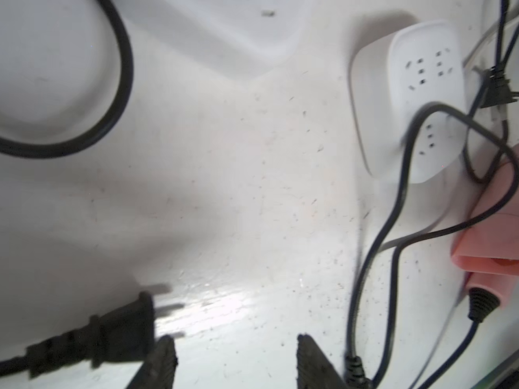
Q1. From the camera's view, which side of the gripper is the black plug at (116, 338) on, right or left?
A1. Left.

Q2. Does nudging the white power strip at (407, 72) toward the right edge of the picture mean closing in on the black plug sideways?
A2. No.

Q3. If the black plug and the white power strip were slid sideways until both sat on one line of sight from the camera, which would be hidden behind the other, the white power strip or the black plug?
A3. The white power strip.

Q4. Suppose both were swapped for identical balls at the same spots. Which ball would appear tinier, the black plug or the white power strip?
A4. The white power strip.

